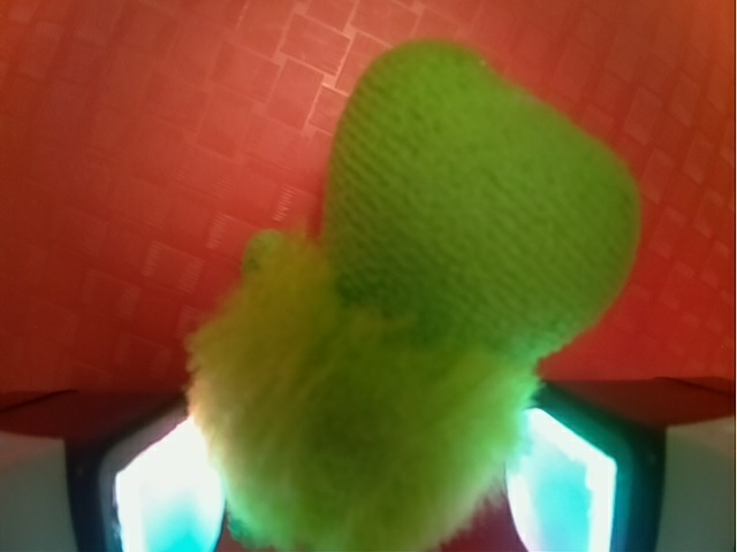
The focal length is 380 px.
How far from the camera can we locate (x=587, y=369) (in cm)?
8.0

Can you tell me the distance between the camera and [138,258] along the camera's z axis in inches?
2.71

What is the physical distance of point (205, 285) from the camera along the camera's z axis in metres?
0.070

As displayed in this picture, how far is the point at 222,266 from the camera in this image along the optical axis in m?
0.070
